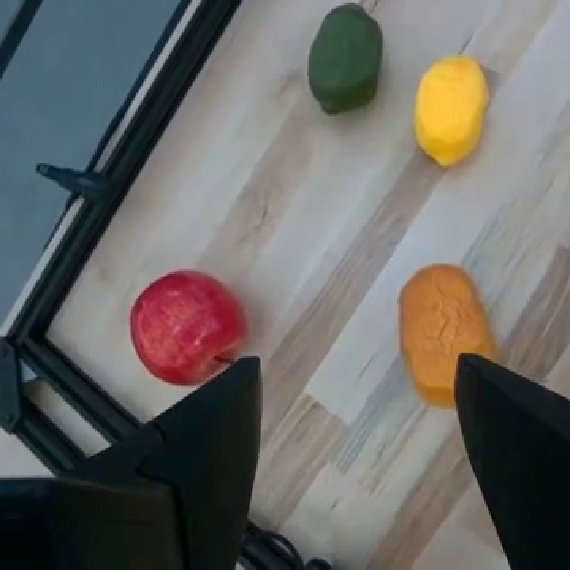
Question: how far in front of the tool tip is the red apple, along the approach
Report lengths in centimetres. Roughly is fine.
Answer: The red apple: 22 centimeters.

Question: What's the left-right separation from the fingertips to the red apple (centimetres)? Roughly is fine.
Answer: Around 9 centimeters left.

